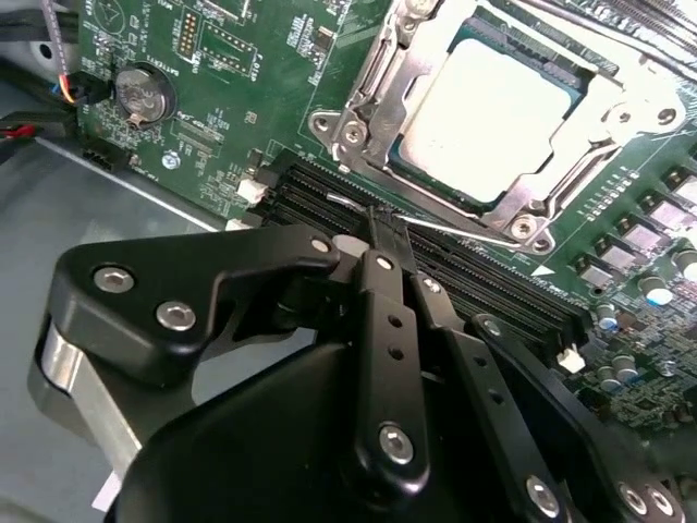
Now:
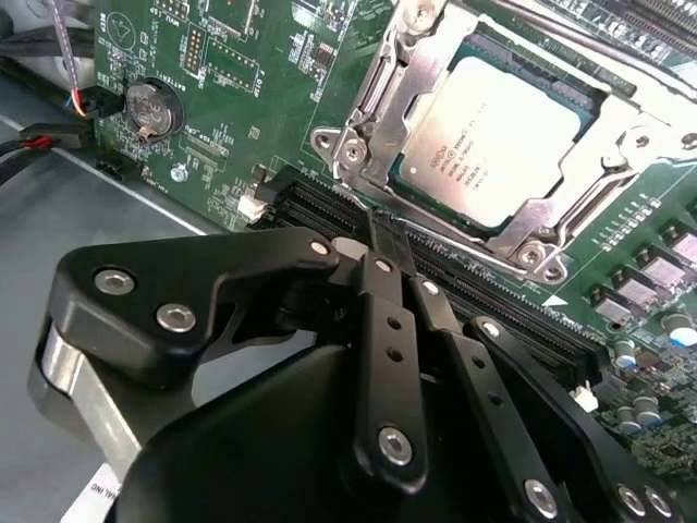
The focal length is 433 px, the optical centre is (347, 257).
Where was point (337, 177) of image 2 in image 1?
[336, 159]
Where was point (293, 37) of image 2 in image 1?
[292, 21]
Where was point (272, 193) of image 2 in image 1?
[273, 175]
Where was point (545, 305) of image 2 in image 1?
[533, 275]
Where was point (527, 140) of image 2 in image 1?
[521, 118]
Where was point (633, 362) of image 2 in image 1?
[614, 323]
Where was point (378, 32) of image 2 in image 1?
[377, 15]
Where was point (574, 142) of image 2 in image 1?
[564, 119]
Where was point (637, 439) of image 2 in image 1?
[615, 396]
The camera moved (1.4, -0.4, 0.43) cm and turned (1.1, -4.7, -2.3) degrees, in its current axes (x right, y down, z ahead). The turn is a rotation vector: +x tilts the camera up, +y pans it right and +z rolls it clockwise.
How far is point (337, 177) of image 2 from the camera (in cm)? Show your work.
In image 1: (336, 159)
Lens distortion: small
Without the rotation = (336, 159) rotated by (-1.1, 4.7, 2.3) degrees = (375, 168)
Parallax in x = 375 - 337 = 38 px
Pixels from centre = 375 - 347 = 28 px
Depth = (focal length * move right - pixels from centre * move ahead) / parallax = (433 * 1.4 - 28 * 0.43) / 38 = (606.2 - 12.04) / 38 = 594.16 / 38 = 15.6 cm
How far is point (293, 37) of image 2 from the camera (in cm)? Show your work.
In image 1: (292, 21)
Lens distortion: small
Without the rotation = (292, 21) rotated by (-1.1, 4.7, 2.3) degrees = (337, 32)
Parallax in x = 337 - 293 = 44 px
Pixels from centre = 337 - 347 = -10 px
Depth = (focal length * move right - pixels from centre * move ahead) / parallax = (433 * 1.4 - (-10) * 0.43) / 44 = (606.2 - (-4.3)) / 44 = 610.5 / 44 = 13.9 cm
